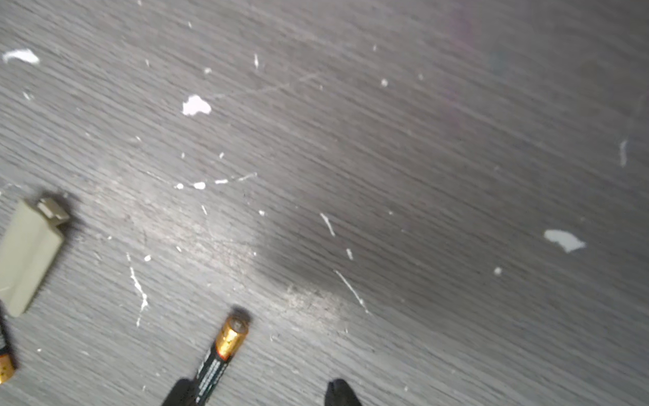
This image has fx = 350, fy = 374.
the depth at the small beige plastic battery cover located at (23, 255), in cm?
12.9cm.
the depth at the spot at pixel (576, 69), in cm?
12.4cm.
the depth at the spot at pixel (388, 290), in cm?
13.9cm.
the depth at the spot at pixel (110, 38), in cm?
11.8cm.
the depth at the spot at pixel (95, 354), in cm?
14.6cm.
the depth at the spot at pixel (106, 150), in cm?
12.7cm.
